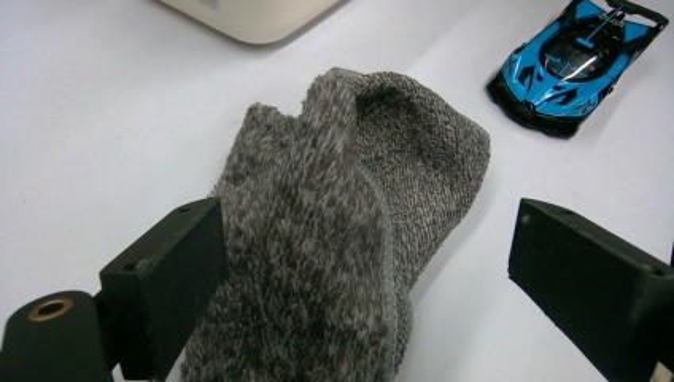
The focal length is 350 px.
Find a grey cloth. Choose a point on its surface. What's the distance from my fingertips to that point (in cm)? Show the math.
Where the fingertips would meet: at (368, 210), depth ≈ 11.2 cm
Grey cloth: at (350, 215), depth ≈ 12.7 cm
Forward = object depth − fingertip depth = 12.7 − 11.2 = 1.5 cm
Right of the fingertips ≈ -0.5 cm
Down from the fingertips ≈ 0.3 cm
Total distance = √(forward² + right² + down²) = √(1.5² + (-0.5)² + 0.3²) = 1.6 cm
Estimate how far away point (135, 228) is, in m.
0.181
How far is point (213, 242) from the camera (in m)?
0.087
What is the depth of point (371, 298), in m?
0.128
